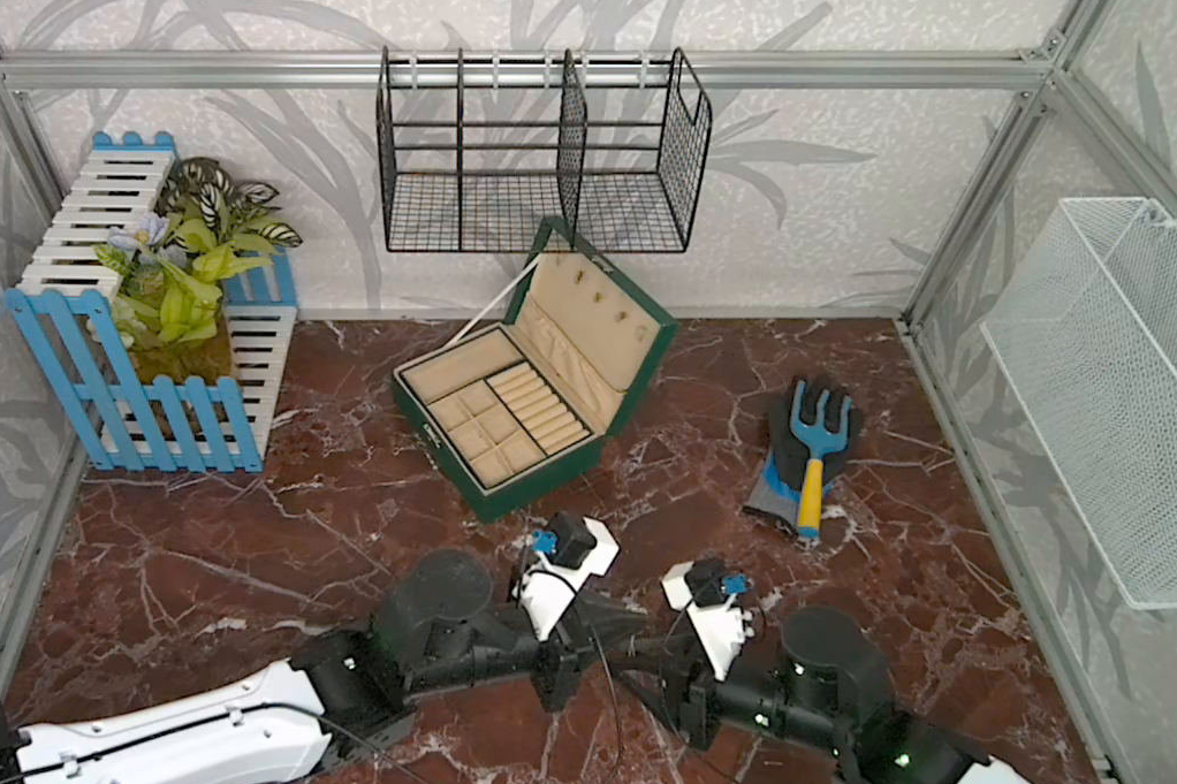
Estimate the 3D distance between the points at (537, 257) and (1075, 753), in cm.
78.6
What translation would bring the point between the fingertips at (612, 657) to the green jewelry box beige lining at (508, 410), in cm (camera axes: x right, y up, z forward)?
-8.4, 21.7, 28.3
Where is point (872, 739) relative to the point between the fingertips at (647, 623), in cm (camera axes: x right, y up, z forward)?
15.8, -7.3, -5.2
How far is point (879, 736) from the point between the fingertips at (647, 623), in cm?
18.7
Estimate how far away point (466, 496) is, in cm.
101.7
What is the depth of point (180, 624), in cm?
93.6
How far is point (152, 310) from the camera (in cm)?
98.8
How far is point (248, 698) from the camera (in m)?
0.536
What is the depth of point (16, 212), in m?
1.041
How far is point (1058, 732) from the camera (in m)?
0.861
